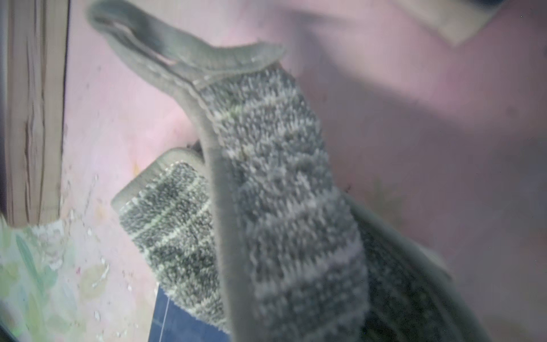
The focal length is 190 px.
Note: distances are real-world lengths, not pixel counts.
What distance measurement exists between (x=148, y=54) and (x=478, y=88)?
0.116m

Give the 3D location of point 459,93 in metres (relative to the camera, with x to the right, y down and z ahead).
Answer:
(0.071, -0.028, 0.073)

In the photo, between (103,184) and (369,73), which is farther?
(103,184)

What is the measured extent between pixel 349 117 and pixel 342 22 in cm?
3.7

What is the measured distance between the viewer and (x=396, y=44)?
0.077 meters

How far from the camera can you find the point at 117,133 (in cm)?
13.6

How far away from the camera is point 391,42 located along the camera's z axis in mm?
77

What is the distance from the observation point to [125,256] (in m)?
0.151

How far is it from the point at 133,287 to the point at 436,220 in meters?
0.205

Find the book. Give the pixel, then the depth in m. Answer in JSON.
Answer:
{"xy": [177, 323], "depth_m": 0.080}

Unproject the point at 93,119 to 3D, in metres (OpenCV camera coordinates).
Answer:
(-0.134, -0.038, 0.142)

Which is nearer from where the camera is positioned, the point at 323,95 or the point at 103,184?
the point at 323,95

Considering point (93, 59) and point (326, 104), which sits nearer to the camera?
point (326, 104)

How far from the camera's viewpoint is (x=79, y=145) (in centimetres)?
15.2

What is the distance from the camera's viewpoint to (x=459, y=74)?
0.072 m

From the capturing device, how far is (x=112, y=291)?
6.44 inches

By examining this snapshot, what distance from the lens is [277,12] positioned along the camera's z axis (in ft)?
0.293

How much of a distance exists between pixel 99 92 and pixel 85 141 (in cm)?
4.0
